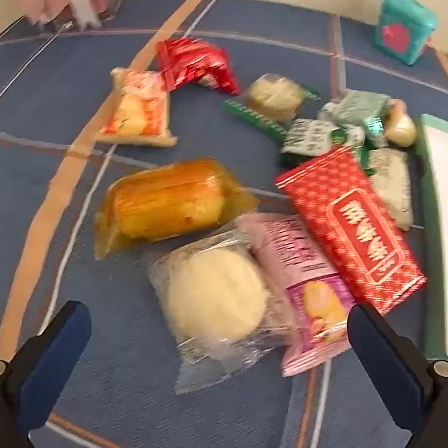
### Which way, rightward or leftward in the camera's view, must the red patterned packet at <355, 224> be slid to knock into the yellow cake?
leftward

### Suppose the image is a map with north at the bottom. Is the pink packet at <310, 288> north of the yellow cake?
yes

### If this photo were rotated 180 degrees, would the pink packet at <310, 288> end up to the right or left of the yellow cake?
left

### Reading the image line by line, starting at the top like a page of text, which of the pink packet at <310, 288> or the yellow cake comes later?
the pink packet

